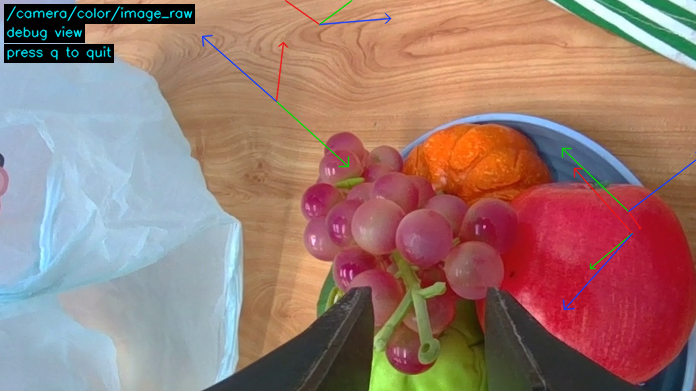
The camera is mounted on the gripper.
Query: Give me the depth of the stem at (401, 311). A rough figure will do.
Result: 17 centimetres, roughly.
